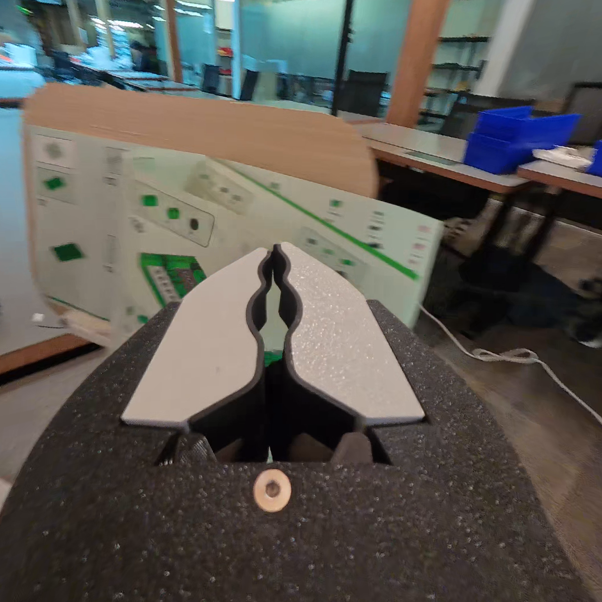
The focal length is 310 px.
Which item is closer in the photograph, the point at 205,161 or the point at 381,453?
the point at 381,453

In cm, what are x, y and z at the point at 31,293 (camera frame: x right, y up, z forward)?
(-46.1, 1.3, 50.2)

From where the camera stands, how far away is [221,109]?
0.21 metres

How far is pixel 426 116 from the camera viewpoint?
12.046ft

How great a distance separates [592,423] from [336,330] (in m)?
1.77

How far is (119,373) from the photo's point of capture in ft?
0.24

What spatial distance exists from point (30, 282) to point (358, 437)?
68.1 cm

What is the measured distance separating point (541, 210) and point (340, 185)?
3575mm

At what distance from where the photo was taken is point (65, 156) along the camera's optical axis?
0.858 ft

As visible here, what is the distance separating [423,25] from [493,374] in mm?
2179

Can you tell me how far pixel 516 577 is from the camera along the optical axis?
0.154 feet

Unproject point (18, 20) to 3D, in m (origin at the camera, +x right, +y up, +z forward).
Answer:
(-4.385, 4.333, 4.153)

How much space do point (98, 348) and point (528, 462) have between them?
1412 millimetres

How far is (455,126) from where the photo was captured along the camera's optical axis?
79.16 inches

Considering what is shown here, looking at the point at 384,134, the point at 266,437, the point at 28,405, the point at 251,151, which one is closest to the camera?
the point at 251,151

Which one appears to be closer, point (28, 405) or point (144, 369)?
point (144, 369)

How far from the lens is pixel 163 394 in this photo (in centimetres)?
6.9

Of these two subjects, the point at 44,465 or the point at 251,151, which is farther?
the point at 251,151

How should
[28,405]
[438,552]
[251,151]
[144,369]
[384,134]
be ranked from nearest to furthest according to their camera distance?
[438,552] → [144,369] → [251,151] → [28,405] → [384,134]

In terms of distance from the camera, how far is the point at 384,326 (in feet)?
0.29

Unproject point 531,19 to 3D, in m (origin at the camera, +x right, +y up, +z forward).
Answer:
(1.915, 2.369, 2.588)

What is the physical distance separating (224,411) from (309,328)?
0.03m

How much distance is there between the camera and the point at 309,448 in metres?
0.25
